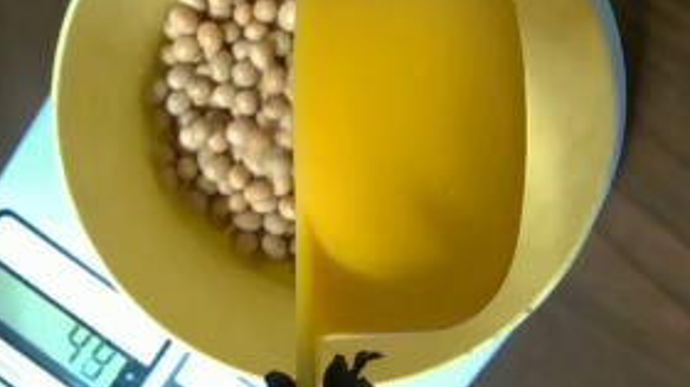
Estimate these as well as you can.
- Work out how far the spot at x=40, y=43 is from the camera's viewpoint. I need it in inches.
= 9.9
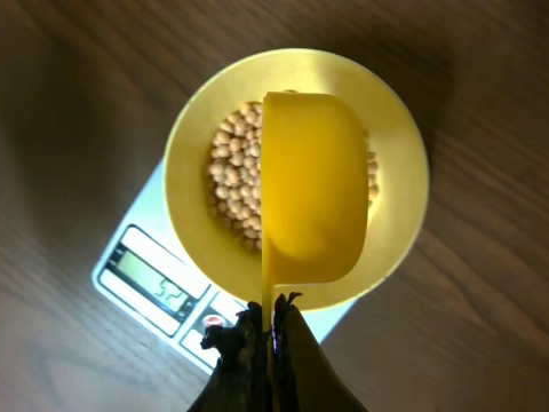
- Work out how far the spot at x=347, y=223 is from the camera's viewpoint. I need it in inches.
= 4.1
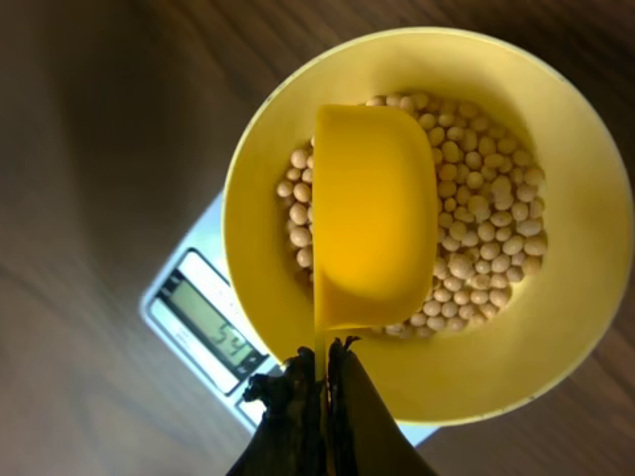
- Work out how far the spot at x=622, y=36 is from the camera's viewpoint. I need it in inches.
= 6.8
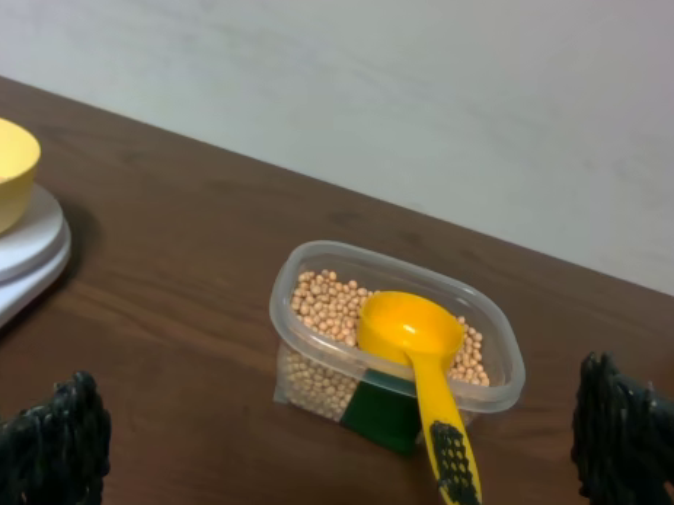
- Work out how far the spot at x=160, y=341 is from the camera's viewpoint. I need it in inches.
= 12.2
